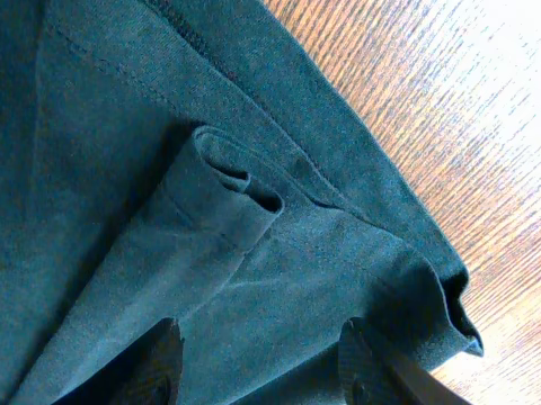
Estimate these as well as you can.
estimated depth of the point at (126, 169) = 14.0 centimetres.
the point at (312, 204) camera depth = 13.8 centimetres.
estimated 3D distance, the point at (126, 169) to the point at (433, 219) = 11.9 centimetres.
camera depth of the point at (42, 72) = 12.2 centimetres.
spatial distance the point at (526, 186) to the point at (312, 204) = 7.6 centimetres.
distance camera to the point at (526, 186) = 13.2 centimetres.
